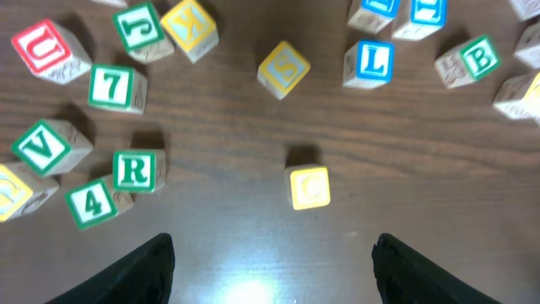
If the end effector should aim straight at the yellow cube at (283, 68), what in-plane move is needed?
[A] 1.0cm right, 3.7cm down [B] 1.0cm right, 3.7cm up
B
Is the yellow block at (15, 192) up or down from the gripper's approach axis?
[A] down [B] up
A
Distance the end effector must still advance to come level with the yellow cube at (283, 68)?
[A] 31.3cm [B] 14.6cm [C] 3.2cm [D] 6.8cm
B
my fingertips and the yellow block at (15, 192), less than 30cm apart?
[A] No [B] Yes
B
